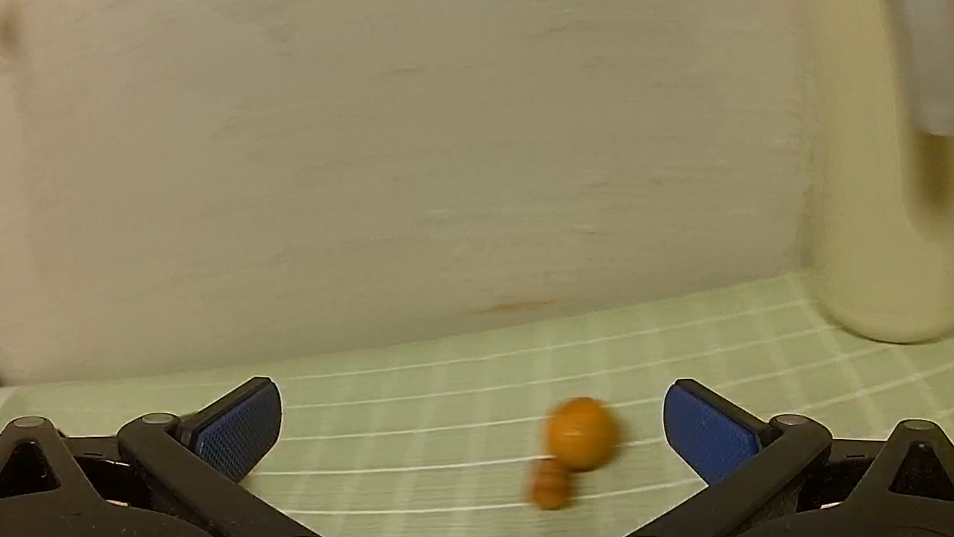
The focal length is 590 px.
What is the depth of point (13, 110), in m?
0.455
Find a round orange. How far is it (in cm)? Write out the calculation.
Position in the image: (581, 431)
Edge pixels: (545, 433), (619, 433)
Span in pixels = 619 - 545 = 74 px
Physical span ≈ 3.7 cm
Distance = focal length * physical span / span in pixels = 590 * 3.7 / 74 = 29.5 cm
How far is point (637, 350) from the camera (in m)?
0.369
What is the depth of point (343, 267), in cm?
47.0
